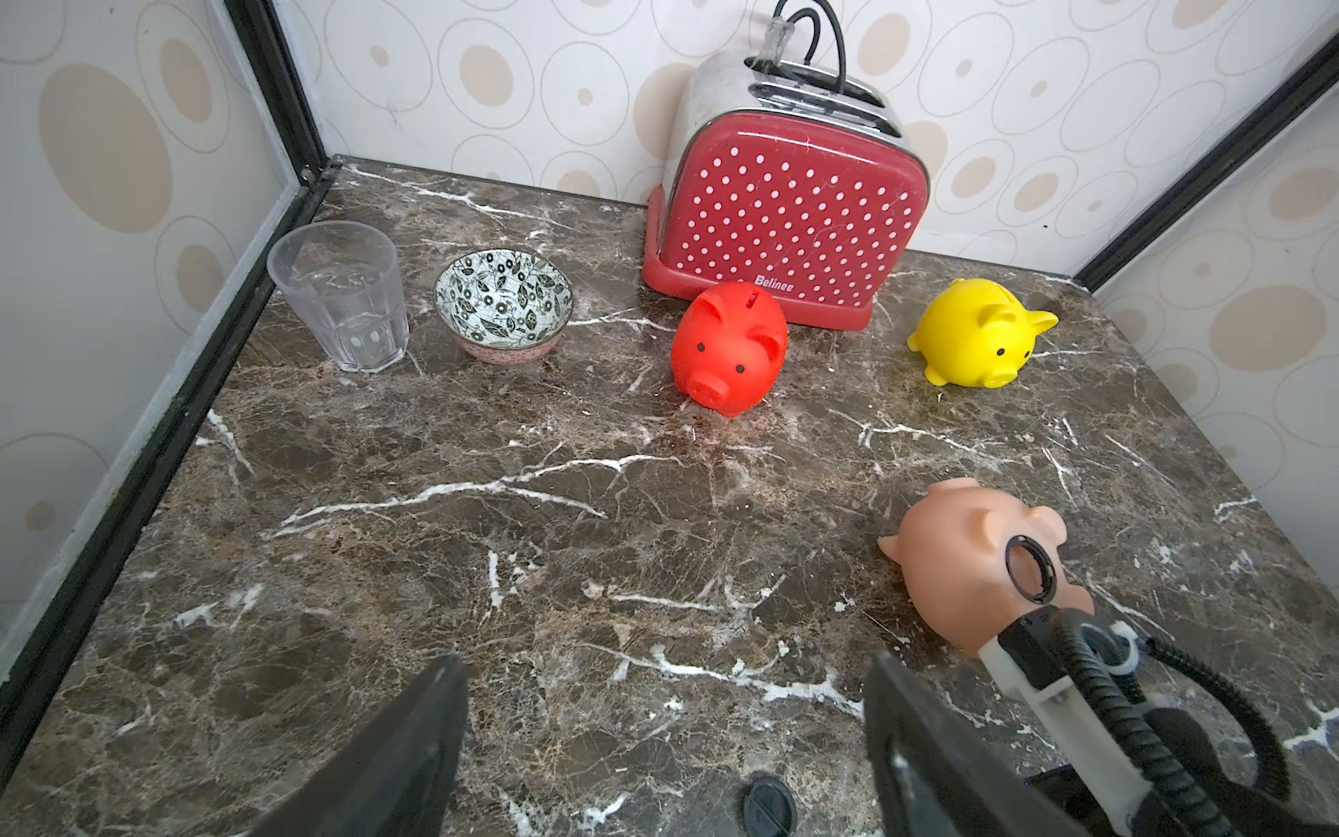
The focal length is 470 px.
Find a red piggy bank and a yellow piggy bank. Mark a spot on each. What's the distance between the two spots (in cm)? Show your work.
Red piggy bank: pixel (727, 356), depth ≈ 39.2 cm
Yellow piggy bank: pixel (973, 338), depth ≈ 49.8 cm
Gap across the image ≈ 27.8 cm
Depth gap = 49.8 - 39.2 = 10.6 cm
Total distance = √(gap across the image² + depth gap²) = √(27.8² + 10.6²) = 29.8 cm
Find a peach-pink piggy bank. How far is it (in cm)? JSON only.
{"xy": [973, 545], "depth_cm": 32.9}
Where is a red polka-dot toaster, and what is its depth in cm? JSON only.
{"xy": [788, 201], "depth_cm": 44.4}
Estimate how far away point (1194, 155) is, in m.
0.671
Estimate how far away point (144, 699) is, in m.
0.266
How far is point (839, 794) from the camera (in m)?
0.314
